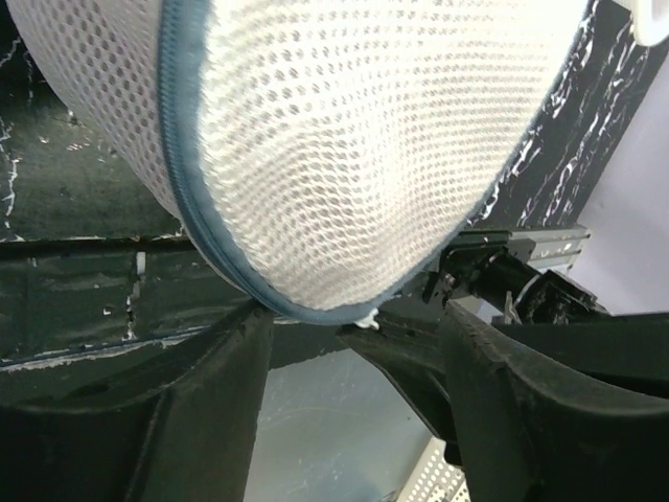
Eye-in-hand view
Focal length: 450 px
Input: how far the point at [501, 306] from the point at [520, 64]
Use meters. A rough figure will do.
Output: 0.37
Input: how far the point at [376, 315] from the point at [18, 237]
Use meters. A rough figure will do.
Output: 0.17
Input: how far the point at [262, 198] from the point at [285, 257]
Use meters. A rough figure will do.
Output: 0.02
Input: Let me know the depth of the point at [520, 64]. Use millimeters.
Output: 165
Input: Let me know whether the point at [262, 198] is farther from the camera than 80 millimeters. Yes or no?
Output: Yes.
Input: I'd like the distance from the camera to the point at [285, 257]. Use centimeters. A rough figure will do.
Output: 12
